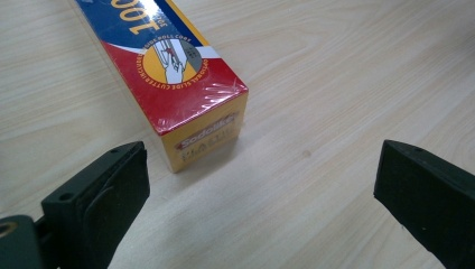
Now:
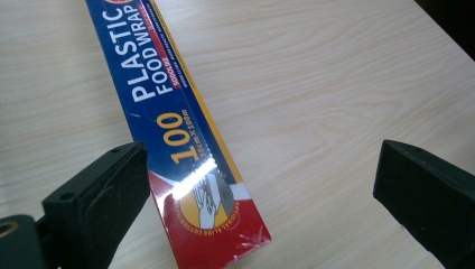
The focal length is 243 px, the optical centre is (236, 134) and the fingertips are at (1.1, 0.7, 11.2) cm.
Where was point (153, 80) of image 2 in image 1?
out of view
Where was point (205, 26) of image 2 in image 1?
out of view
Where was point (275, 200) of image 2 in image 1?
[259, 96]
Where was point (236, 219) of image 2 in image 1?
[206, 73]
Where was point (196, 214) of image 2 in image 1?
[162, 73]
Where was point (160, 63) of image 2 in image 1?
out of view
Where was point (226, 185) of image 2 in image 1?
[192, 47]
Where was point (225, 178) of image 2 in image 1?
[190, 42]
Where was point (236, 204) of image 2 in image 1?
[205, 61]
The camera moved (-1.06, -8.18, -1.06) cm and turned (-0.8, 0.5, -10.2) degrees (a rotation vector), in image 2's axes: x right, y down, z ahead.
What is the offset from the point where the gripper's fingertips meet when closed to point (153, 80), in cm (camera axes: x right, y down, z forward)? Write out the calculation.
In image 1: out of view, so can't triangulate
Depth: about 16.0 cm
Right of the camera = (x - centre x) * depth / focal length = (153 - 236) * 16.0 / 243 = -5.5 cm
Down from the camera = (y - centre y) * depth / focal length = (80 - 134) * 16.0 / 243 = -3.6 cm
Offset = (right, down, depth) - fingertips = (-5.5, -3.6, 16.0) - (1.1, 0.7, 11.2) = (-6.6, -4.3, 4.8) cm
If I closed now, would that point be between the fingertips? no
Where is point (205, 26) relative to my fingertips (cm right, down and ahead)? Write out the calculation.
In image 1: out of view, so can't triangulate
Depth: about 27.1 cm
Right of the camera = (x - centre x) * depth / focal length = (205 - 236) * 27.1 / 243 = -3.5 cm
Down from the camera = (y - centre y) * depth / focal length = (26 - 134) * 27.1 / 243 = -12.0 cm
Offset = (right, down, depth) - fingertips = (-3.5, -12.0, 27.1) - (1.1, 0.7, 11.2) = (-4.6, -12.7, 15.9) cm
If I closed now, would that point be between the fingertips? no
